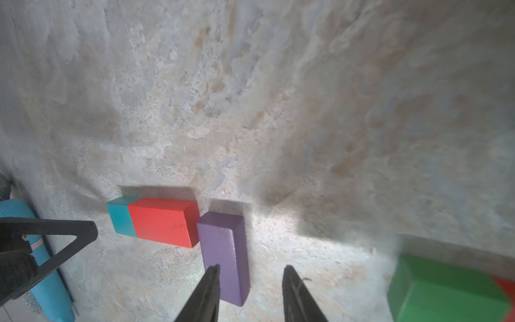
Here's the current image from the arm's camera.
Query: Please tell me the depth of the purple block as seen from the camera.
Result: 12.0 cm.
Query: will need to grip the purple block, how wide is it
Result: 3.2 cm.
